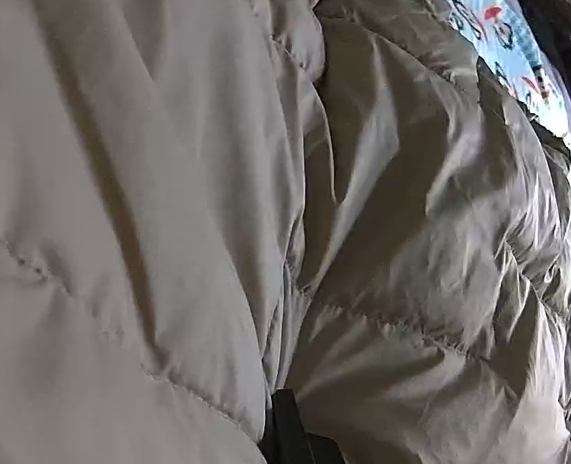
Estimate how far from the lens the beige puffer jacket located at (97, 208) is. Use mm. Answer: Approximately 70 millimetres
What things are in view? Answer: Quilted grey-brown fabric, patterned light blue fabric, black gripper tip
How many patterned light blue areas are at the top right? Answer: One
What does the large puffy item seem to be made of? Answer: It seems to be made of smooth, slightly shiny synthetic fabric with padding inside.
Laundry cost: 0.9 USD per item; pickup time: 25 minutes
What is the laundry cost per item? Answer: 0.9 USD
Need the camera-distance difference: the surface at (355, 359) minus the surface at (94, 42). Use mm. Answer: Approximately 62 millimetres
